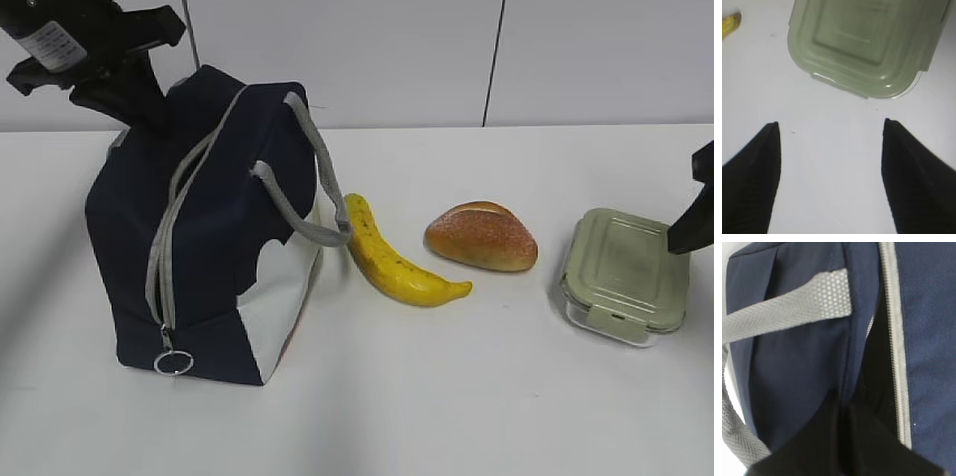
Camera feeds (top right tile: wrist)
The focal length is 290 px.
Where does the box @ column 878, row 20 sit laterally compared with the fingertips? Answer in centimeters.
Right 3.6 centimeters

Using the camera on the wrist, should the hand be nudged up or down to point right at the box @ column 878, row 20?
Up

